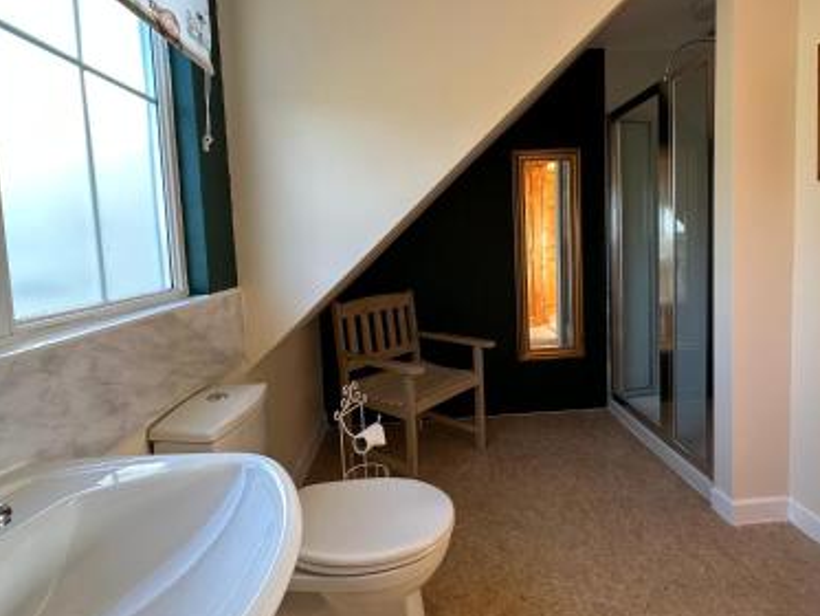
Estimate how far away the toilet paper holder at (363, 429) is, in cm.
174.8
